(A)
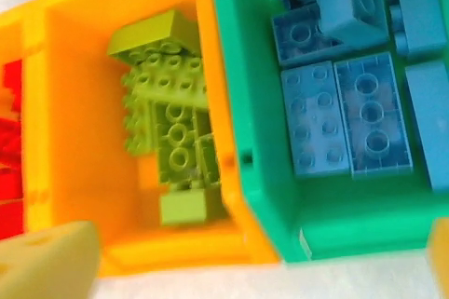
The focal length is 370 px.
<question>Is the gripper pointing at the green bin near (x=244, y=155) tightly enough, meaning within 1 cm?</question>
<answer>No.</answer>
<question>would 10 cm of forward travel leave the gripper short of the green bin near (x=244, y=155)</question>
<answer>No.</answer>
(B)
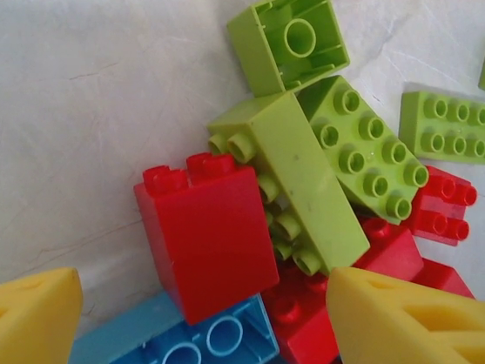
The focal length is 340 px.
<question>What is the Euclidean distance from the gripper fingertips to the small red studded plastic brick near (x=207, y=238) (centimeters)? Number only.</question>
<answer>1.3</answer>
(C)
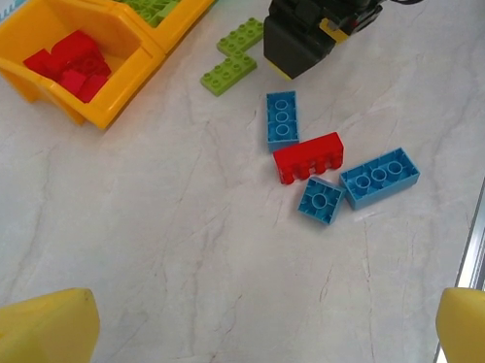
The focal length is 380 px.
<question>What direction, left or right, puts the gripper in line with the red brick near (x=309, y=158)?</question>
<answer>right</answer>
